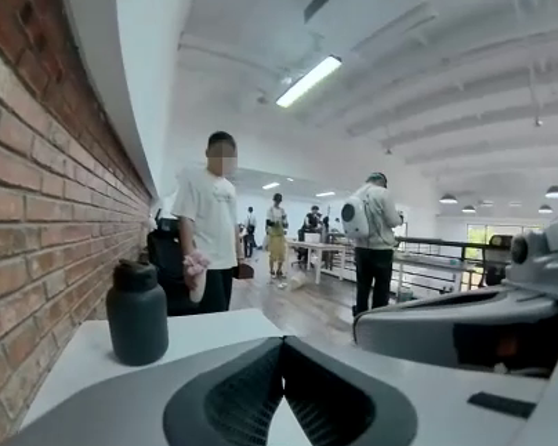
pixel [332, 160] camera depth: 418.7 cm
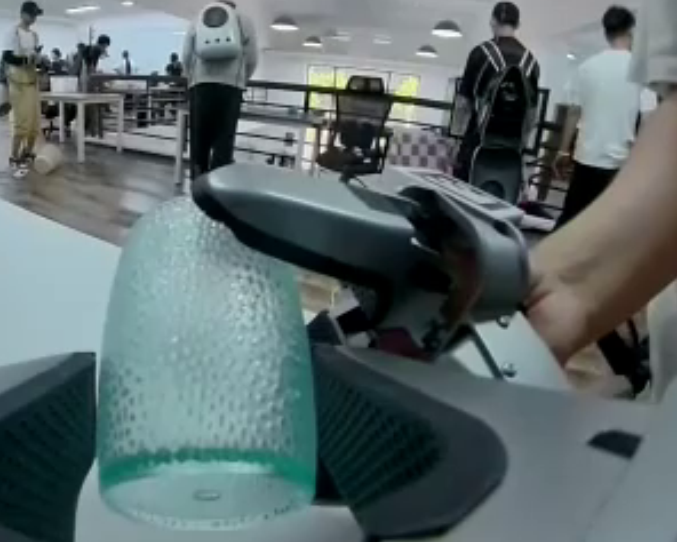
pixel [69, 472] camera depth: 6.3 cm
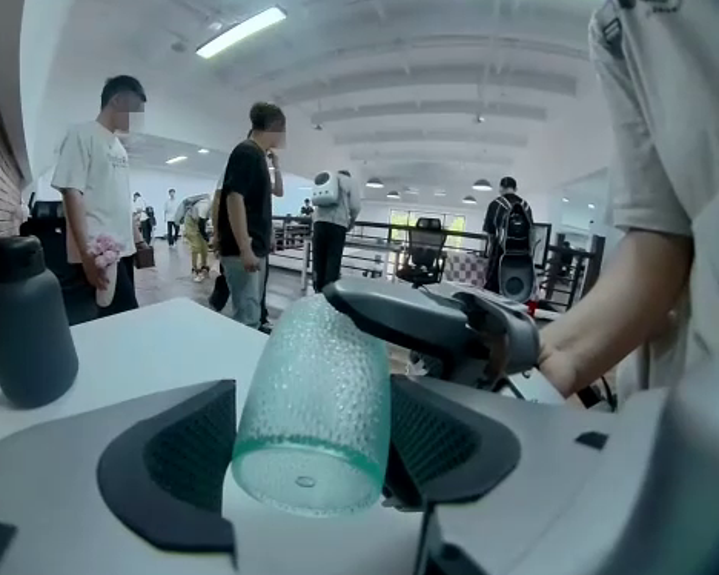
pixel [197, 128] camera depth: 233.3 cm
